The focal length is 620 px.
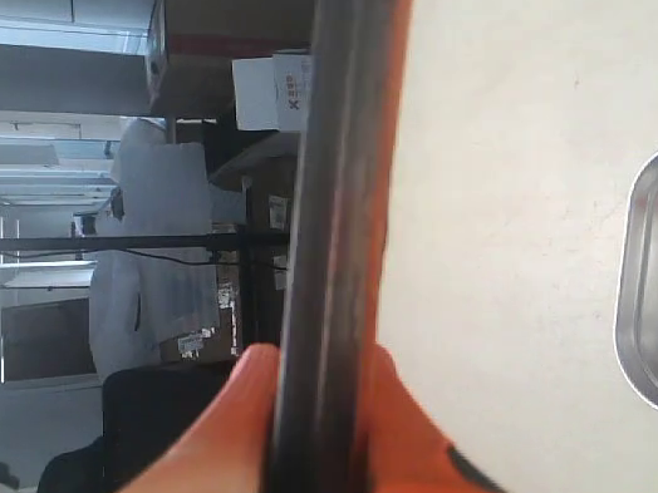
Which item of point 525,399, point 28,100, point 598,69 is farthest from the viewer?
point 28,100

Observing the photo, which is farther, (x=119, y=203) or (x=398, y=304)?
(x=119, y=203)

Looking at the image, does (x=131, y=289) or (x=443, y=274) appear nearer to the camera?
(x=443, y=274)

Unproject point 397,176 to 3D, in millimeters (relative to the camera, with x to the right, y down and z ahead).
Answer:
(90, -92, 809)

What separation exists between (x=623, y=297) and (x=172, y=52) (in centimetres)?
193.5

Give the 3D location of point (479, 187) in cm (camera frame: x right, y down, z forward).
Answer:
(15.2, -6.0, 63.0)

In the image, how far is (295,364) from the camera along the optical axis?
3.10 inches

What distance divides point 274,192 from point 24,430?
1.973 m

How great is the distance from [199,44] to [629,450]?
1.932m

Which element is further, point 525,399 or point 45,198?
point 45,198

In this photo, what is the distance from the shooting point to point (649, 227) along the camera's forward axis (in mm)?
372

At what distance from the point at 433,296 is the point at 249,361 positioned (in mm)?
625

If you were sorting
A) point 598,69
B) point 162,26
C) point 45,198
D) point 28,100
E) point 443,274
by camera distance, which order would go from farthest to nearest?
point 45,198 > point 28,100 > point 162,26 > point 443,274 > point 598,69

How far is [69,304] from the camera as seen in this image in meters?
3.281

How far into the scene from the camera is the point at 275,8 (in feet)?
7.047

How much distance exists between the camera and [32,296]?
330.0cm

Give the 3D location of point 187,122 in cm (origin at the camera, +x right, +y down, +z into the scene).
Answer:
(-58.8, -51.8, 255.6)

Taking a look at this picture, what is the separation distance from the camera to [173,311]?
2258 millimetres

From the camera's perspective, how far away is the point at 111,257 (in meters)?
2.310

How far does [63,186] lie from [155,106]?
215.4cm

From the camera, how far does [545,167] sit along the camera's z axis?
53.5cm

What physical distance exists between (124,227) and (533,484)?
2.000 meters

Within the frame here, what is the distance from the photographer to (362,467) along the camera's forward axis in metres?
0.079
